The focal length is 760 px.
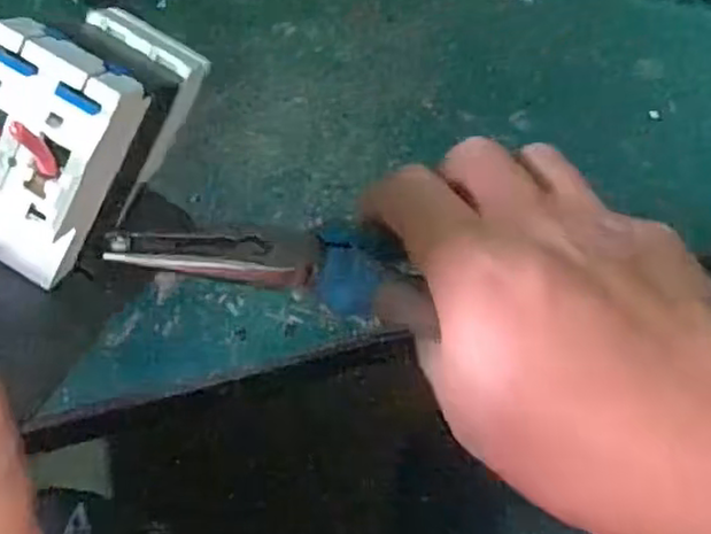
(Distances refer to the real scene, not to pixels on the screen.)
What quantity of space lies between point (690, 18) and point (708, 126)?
2.57 inches

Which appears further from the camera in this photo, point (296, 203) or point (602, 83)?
point (602, 83)

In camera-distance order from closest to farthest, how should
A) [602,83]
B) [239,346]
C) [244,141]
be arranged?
[239,346], [244,141], [602,83]

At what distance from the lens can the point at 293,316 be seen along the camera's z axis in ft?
1.056

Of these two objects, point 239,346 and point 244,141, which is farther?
point 244,141

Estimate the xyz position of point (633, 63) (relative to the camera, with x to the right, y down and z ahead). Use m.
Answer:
(0.137, -0.104, 0.395)

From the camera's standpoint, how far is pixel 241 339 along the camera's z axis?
1.040 feet

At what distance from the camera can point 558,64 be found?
389 millimetres

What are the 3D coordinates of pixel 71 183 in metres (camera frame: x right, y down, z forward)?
(-0.067, -0.020, 0.171)

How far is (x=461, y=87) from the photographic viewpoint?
0.378 meters

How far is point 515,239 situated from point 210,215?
0.161m

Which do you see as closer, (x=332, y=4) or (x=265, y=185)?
(x=265, y=185)

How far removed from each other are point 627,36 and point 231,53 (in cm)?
20.2

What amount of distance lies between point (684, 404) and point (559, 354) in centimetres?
2.8

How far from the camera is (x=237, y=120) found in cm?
35.7

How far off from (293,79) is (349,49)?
0.114ft

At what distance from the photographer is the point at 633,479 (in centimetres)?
20.0

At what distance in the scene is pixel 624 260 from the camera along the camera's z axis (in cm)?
22.2

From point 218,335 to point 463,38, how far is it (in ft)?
0.649

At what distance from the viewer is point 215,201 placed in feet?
1.111

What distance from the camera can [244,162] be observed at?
0.349m

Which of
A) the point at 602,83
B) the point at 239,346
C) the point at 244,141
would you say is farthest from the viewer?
the point at 602,83

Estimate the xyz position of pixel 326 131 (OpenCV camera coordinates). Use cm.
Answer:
(-1.4, -6.5, 35.9)
